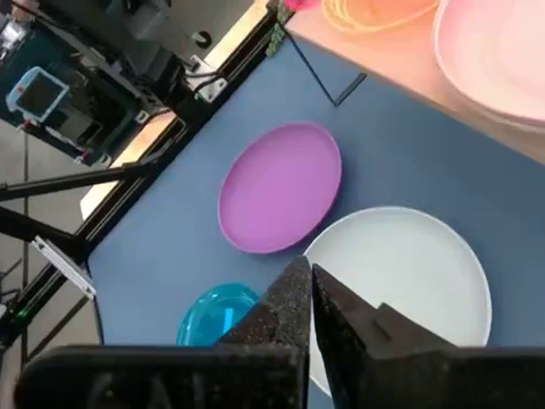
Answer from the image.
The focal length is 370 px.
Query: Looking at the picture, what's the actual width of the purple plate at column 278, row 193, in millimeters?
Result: 194 mm
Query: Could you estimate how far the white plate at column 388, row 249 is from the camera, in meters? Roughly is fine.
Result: 0.39 m
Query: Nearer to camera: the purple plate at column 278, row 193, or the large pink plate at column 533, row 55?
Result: the large pink plate
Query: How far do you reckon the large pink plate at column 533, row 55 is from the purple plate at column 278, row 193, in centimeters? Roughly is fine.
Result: 32 cm
